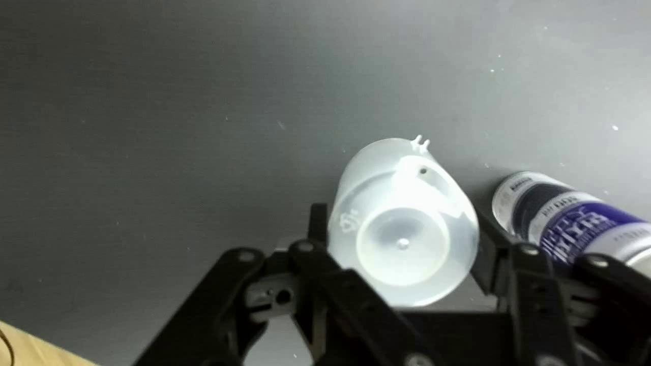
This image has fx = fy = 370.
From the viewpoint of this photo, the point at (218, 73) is 34.5 cm away.
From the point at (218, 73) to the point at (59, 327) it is 35.5 cm.
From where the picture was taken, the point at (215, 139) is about 36.2 cm away.
